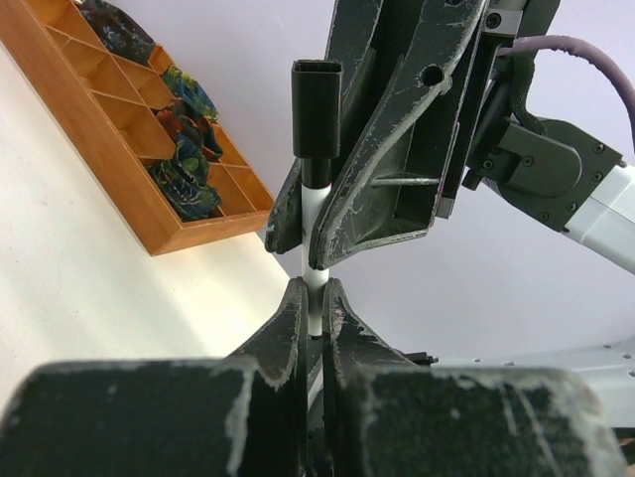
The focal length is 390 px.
Query: What's nearer the camera in this picture, the point at (200, 102) or the point at (127, 327)?
[A] the point at (127, 327)
[B] the point at (200, 102)
Result: A
Query: What's the camera's distance to the point at (592, 86)?
[A] 100.9 centimetres
[B] 53.3 centimetres
[C] 28.2 centimetres
Result: B
Query: Check whether the distance from the camera to the point at (65, 156) exceeds 30 centimetres.
[A] No
[B] Yes
Result: B
Query: Which is farther out, the point at (87, 146) or the point at (513, 350)?
[A] the point at (513, 350)
[B] the point at (87, 146)
Result: A
